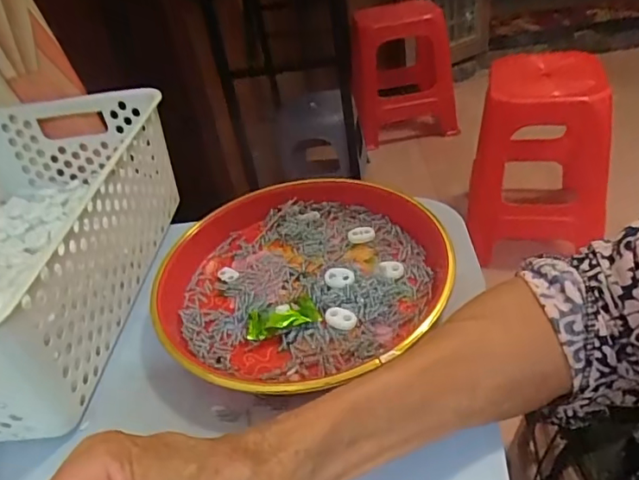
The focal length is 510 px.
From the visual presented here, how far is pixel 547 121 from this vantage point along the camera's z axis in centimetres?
126.3

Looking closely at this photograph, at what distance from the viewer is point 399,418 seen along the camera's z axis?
0.245 m

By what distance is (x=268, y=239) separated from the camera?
0.451 metres

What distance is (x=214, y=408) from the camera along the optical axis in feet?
1.072

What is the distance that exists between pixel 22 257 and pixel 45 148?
0.145 m

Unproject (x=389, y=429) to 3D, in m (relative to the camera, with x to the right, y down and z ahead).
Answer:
(0.033, 0.090, 0.242)

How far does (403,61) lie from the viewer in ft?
7.922

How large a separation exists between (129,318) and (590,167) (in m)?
1.273

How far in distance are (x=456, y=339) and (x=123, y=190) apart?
0.901ft

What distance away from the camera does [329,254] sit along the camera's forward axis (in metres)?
0.423

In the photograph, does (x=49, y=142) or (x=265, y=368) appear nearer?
(x=265, y=368)

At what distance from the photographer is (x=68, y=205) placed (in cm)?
49.5

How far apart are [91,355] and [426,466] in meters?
0.228

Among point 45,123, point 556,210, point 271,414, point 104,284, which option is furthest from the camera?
point 556,210

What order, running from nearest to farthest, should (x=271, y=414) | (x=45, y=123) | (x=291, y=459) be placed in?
(x=291, y=459) < (x=271, y=414) < (x=45, y=123)

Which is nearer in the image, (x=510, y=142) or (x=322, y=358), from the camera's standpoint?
(x=322, y=358)

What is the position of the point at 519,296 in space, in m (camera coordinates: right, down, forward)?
(0.114, 0.032, 0.292)

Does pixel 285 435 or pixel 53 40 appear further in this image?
pixel 53 40

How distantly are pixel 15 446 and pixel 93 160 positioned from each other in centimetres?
29.8

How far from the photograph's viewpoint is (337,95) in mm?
2053

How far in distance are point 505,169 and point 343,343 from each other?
1.396 m

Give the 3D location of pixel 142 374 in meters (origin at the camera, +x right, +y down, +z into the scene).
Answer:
(-0.126, 0.095, 0.362)

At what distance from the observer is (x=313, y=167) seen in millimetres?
2480
